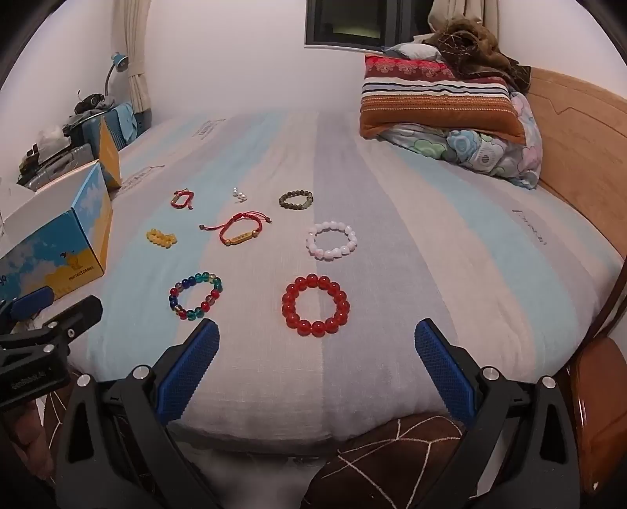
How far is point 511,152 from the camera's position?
1.969 ft

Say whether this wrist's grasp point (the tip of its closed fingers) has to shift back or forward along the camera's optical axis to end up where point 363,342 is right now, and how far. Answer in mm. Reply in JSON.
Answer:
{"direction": "forward", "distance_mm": 86}

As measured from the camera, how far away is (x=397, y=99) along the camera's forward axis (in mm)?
731

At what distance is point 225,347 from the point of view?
0.201 meters

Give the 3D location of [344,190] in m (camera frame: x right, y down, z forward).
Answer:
(0.046, -0.125, 0.455)

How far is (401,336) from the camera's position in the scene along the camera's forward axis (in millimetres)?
219

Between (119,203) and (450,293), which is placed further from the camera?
(119,203)

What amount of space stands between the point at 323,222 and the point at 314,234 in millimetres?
41

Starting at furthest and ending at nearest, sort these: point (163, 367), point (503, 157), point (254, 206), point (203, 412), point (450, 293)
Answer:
point (503, 157) → point (254, 206) → point (450, 293) → point (203, 412) → point (163, 367)

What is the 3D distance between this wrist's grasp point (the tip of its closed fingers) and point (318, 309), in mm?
115

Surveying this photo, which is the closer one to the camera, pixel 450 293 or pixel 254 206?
pixel 450 293

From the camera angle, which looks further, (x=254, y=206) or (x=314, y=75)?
(x=314, y=75)

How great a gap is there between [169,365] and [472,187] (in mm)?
715

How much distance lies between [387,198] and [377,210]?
6.1cm

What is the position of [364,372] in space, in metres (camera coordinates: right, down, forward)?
(0.039, 0.103, 0.193)

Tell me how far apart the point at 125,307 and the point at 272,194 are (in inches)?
12.27

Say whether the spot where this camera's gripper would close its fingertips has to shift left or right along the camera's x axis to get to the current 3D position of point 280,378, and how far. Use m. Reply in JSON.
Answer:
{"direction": "left", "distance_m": 0.035}

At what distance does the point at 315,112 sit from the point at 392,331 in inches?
46.69

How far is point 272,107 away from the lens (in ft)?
3.668

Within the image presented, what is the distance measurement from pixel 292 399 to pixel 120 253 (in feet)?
1.080

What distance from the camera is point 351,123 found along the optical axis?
1.006 meters

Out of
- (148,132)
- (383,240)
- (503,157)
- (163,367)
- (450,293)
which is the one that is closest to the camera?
(163,367)

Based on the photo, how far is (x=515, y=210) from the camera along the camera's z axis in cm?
45.5

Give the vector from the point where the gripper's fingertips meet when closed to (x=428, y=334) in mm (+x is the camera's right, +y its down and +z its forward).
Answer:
(46, -2, -36)

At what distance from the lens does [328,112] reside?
1.125m

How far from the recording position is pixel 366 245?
0.324 metres

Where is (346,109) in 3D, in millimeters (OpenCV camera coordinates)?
(140, -796, 1141)
